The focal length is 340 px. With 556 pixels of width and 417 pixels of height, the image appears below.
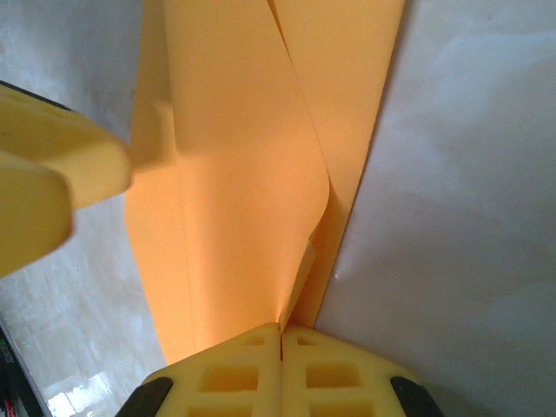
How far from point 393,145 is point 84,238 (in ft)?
0.560

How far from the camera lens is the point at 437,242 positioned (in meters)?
0.064

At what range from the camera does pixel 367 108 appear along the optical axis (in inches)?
2.68

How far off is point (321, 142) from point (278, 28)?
0.091ft

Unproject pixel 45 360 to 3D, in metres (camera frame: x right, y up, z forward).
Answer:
(-0.190, -0.121, 0.276)

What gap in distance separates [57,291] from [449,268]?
0.246 meters

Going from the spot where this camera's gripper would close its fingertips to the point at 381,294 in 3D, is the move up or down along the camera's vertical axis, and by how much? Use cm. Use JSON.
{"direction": "up", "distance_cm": 1.8}

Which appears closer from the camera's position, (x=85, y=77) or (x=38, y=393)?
(x=85, y=77)

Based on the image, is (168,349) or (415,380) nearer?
(415,380)

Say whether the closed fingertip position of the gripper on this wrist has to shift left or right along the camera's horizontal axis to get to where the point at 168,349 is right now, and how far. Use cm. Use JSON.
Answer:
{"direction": "left", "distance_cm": 4.4}

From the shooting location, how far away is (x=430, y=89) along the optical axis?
0.200 feet

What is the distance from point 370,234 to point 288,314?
0.030 metres

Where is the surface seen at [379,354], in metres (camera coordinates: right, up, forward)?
(0.022, -0.032, 0.076)

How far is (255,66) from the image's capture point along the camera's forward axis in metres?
0.081

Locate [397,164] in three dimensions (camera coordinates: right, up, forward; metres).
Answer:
(0.023, 0.009, 0.067)

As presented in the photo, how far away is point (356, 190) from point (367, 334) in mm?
33

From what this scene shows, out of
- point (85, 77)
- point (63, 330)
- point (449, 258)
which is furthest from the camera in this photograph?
point (63, 330)

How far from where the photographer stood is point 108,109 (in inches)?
5.56

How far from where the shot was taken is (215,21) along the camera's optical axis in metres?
0.086

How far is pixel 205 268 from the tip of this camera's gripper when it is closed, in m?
0.031

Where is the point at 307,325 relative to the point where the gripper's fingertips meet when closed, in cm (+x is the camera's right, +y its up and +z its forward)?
(0.7, 0.7, -0.7)

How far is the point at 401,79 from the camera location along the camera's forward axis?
6.4 centimetres

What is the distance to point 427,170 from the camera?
0.063 metres

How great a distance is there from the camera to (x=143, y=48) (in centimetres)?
11.6

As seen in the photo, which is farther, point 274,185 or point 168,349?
point 168,349

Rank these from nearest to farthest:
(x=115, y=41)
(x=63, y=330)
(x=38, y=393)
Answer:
1. (x=115, y=41)
2. (x=63, y=330)
3. (x=38, y=393)

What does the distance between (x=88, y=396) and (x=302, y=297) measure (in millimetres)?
207
